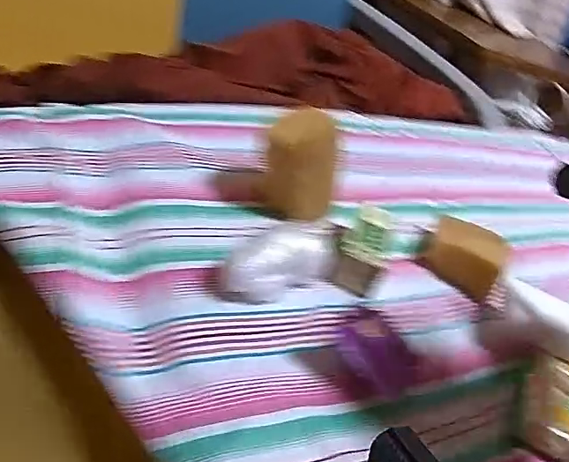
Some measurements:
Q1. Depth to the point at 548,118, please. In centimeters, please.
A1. 126.3

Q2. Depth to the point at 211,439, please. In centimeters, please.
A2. 25.5

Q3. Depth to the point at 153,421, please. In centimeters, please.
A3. 25.4

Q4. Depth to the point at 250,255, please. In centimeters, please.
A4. 32.1

